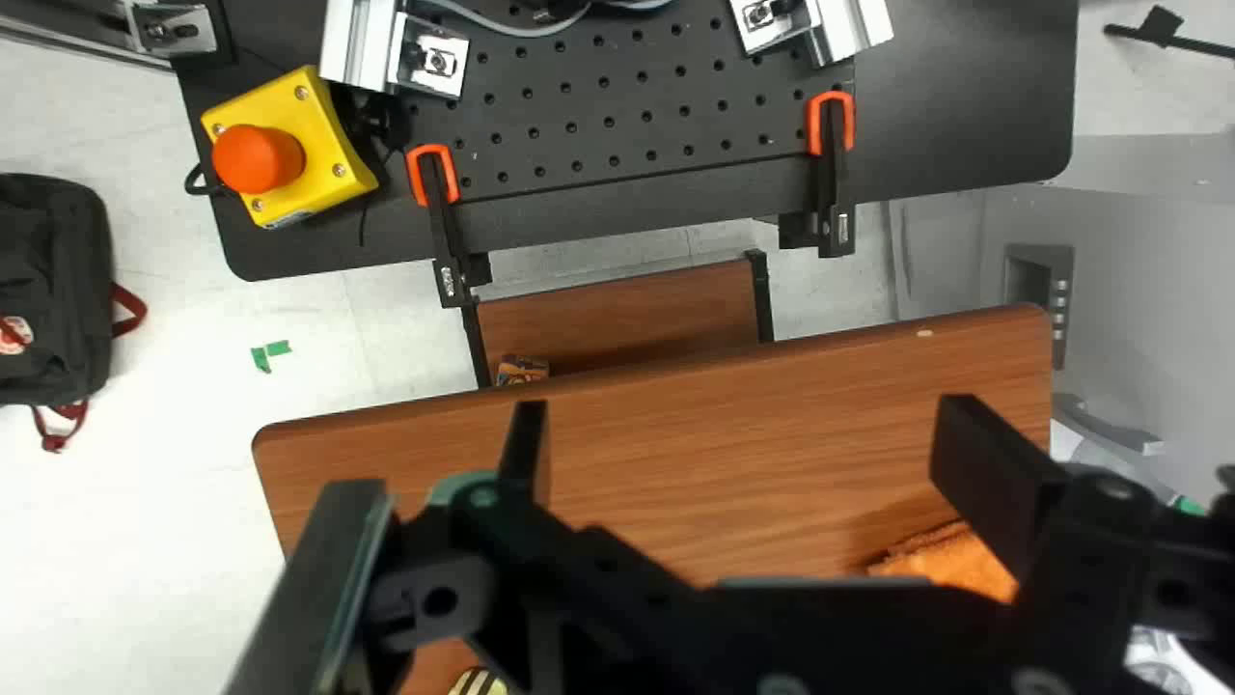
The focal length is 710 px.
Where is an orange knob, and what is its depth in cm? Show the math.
Position in the image: (259, 152)
Edges: (252, 194), (262, 128)
Size in pixels = sqrt((262 - 252)**2 + (194 - 128)**2) = 67 px
Physical size ~ 4.0 cm
Distance from the camera = focal length * physical size / size in pixels = 710 * 4.0 / 67 = 42.4 cm
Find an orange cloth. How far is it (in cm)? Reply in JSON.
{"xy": [946, 553], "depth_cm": 53.7}
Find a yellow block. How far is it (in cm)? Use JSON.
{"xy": [289, 104], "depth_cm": 43.9}
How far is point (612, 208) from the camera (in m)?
0.495
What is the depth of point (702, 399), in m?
0.532
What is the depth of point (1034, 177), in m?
0.493
